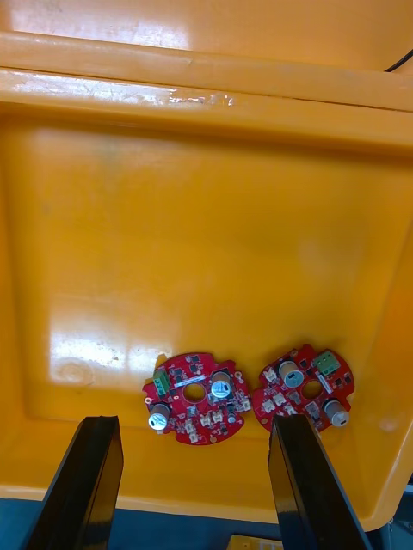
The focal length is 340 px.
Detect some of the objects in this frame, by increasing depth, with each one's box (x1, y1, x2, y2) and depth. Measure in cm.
yellow plastic tray: [0, 33, 413, 529], 24.5 cm
red circuit board: [252, 345, 354, 431], 28.6 cm
red circuit board: [143, 352, 251, 445], 29.8 cm

